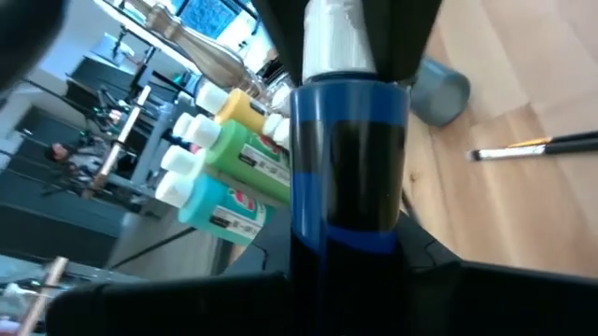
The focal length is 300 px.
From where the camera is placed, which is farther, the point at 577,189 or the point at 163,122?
the point at 163,122

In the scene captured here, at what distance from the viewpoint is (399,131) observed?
0.075 m

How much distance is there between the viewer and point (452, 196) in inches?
9.52

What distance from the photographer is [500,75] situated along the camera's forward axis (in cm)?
25.5

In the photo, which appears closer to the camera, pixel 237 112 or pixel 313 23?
pixel 313 23

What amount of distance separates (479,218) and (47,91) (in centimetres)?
453.3

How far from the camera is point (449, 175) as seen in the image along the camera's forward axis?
0.825 feet

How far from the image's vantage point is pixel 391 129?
7.3cm

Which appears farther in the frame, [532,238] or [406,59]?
[532,238]

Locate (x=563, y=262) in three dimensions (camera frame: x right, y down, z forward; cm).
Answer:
(15.3, 5.4, 17.4)

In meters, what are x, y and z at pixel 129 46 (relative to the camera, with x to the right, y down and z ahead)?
(-2.367, -1.722, 4.135)

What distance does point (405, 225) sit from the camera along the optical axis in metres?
0.087

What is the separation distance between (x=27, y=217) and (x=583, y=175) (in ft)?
14.432

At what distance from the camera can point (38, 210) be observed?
3264mm

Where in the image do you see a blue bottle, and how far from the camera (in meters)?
(348,160), 0.072 meters

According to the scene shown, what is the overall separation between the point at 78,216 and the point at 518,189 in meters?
4.256

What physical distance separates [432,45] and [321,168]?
1.068 ft

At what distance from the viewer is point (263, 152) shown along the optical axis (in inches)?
11.71
